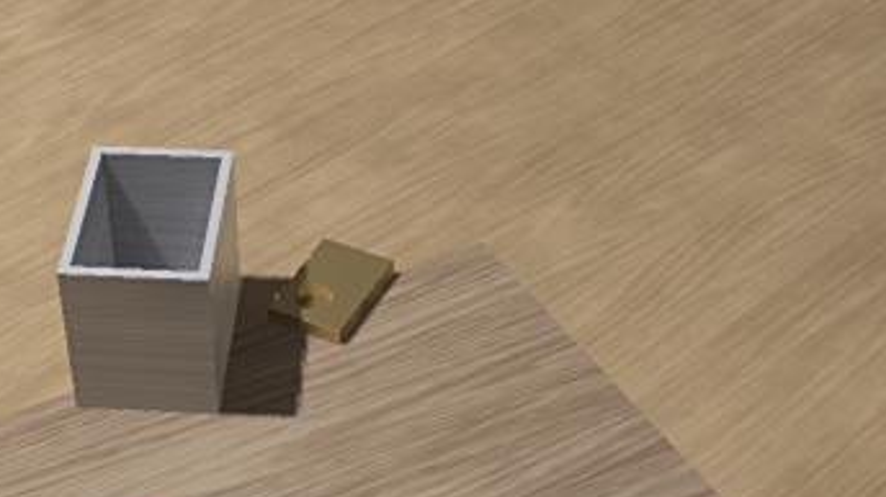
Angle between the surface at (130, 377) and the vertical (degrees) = 0°
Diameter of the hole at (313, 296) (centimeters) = 2 cm
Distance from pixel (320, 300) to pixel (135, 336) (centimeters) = 12 cm
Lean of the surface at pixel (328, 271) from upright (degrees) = 89°
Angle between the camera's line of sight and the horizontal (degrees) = 40°
